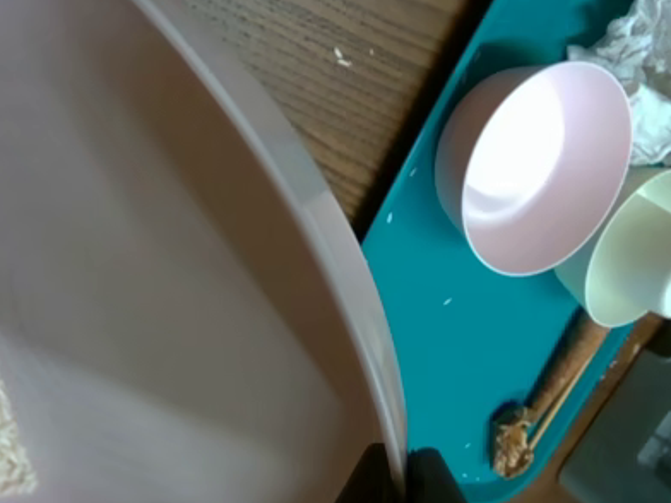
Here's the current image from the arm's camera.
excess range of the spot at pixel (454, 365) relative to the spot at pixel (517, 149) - 6.6 cm
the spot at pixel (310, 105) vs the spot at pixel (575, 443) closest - the spot at pixel (310, 105)
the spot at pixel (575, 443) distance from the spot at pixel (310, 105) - 46.1 cm
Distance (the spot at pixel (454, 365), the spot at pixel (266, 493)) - 27.8 cm
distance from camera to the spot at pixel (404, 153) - 30.3 cm
